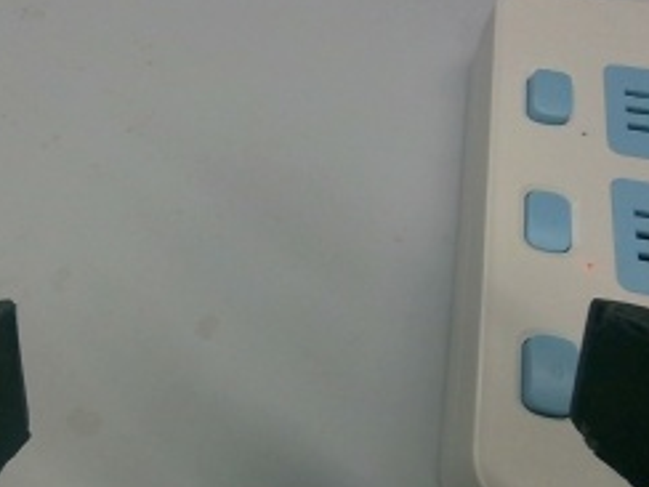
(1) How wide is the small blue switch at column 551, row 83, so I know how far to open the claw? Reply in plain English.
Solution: It's about 0.013 m across.
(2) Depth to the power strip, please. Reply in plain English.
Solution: Its depth is about 0.148 m.
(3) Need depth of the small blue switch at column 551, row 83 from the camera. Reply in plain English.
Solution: Looks like 0.164 m.
